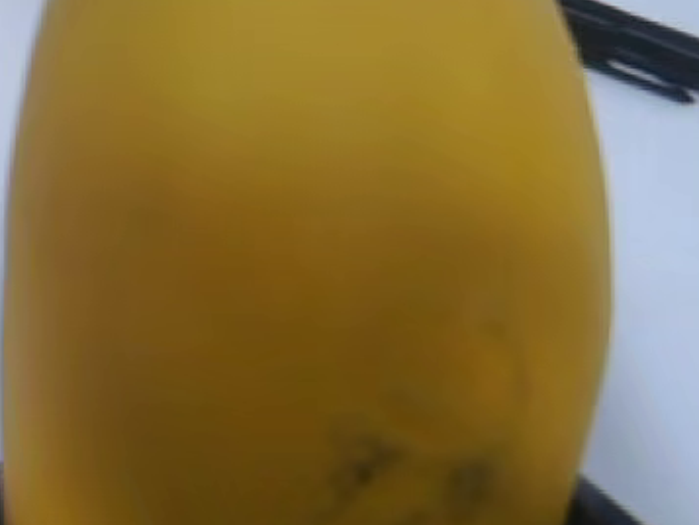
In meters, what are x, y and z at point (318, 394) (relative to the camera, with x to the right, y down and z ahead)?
(-0.003, 0.012, 0.085)

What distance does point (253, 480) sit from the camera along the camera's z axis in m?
0.086

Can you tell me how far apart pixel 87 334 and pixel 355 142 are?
1.17 inches

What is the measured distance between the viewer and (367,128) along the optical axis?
84 mm

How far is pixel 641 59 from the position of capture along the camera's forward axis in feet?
0.714

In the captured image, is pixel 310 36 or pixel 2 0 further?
pixel 2 0

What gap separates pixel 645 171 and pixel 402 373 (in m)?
0.155

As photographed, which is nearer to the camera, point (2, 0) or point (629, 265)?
point (2, 0)

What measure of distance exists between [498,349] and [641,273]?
0.146 meters

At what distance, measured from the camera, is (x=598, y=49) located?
0.706 ft

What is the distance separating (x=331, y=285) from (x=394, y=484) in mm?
20

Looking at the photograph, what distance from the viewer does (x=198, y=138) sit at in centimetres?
8.1

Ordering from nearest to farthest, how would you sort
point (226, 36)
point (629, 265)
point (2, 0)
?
point (226, 36) → point (2, 0) → point (629, 265)

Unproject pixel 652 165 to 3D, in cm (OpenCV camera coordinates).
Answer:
(6.8, -2.2, 22.7)

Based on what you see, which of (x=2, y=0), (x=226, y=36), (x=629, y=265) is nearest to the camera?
(x=226, y=36)

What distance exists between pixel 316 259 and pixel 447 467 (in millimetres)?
23

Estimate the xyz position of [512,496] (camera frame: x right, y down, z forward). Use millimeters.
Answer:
(16, 23, 95)

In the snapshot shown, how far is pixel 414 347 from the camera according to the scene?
3.44 inches

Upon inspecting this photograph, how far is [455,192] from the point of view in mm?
88

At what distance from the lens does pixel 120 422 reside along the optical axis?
0.086 m

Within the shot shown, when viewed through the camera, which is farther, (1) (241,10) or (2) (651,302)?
(2) (651,302)

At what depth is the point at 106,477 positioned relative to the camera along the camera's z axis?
8.7cm
